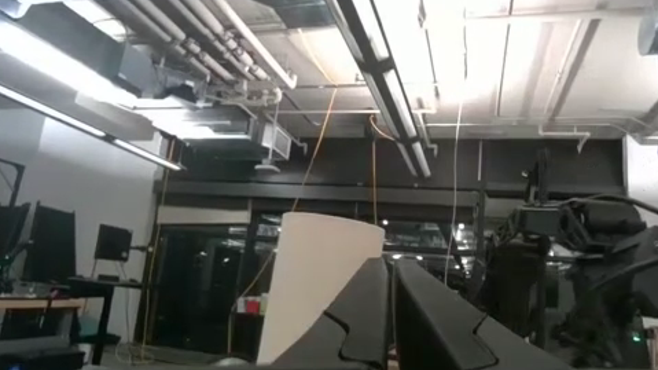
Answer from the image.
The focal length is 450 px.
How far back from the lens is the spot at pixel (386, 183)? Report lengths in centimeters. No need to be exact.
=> 480 centimeters
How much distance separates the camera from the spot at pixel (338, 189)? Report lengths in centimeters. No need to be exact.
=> 491 centimeters
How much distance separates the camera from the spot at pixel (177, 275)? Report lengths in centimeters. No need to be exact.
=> 504 centimeters
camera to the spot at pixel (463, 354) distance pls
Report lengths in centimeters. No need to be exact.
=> 6 centimeters
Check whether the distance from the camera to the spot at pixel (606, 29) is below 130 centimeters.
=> No
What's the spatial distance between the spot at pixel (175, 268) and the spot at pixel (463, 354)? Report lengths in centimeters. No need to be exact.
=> 537 centimeters
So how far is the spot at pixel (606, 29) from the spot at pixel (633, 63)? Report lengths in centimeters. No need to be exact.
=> 52 centimeters
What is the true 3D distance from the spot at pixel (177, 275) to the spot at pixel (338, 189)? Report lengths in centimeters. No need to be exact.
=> 203 centimeters
